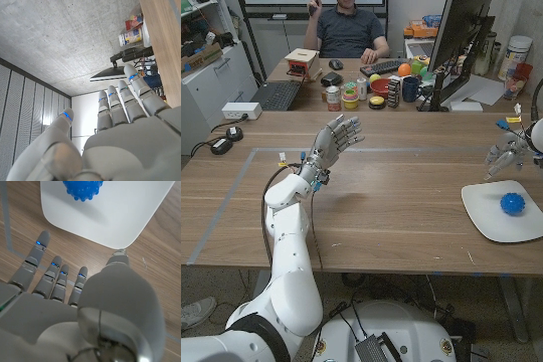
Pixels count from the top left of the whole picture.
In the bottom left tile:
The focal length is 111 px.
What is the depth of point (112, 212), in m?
0.207
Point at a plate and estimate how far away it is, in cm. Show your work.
Position in the image: (119, 216)
Endpoints: (44, 214), (153, 214)
Span in pixels = 153 - 44 = 109 px
Real span ≈ 20.8 cm
Distance from the camera = focal length × real span / span in pixels = 111 × 20.8 / 109 = 21.2 cm
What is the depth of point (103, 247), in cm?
27.7
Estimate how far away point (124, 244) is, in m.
0.238
